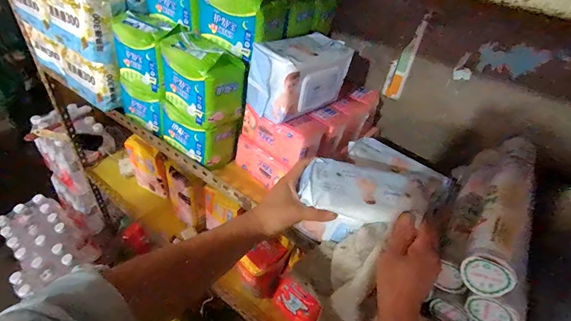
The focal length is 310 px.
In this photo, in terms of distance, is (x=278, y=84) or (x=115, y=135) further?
(x=115, y=135)

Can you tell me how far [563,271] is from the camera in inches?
14.41

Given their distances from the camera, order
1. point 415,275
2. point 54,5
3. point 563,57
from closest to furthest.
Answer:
point 415,275 < point 563,57 < point 54,5

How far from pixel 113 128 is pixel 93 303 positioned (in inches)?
37.73

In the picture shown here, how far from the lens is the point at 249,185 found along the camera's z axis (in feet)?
1.748

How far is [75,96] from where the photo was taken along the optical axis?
1.093 metres

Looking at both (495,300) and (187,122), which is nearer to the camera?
(495,300)

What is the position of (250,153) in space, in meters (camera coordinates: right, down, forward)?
(-0.063, -0.013, 0.546)

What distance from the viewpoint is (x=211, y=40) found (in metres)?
0.517

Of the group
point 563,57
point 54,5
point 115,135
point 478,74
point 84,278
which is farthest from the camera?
point 115,135

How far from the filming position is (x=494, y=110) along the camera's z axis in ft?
1.704

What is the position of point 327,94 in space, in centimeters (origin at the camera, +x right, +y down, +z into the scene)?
(7.0, -11.0, 51.2)

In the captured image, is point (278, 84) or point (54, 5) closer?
point (278, 84)

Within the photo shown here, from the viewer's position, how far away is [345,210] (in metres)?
0.399

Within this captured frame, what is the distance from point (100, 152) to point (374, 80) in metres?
0.960

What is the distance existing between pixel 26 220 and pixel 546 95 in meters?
1.416

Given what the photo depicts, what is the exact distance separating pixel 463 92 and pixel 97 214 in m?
1.281

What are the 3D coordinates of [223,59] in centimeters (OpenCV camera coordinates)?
(-9.0, -14.7, 44.8)

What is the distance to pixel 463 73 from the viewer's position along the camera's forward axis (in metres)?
0.523

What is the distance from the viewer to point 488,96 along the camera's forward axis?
1.687 ft

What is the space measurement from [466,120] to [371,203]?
290 millimetres

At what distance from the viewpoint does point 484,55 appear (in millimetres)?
493

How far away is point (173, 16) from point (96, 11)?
0.129 m
